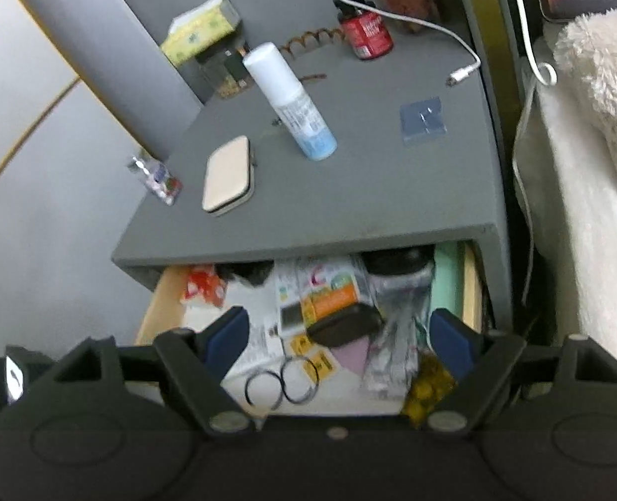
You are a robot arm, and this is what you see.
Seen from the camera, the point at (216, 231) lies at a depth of 39.0 centimeters.
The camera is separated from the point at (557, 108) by 27.7 centimeters.
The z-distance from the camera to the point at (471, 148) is 27.9 centimeters.
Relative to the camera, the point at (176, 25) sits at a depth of 54.1 centimeters.
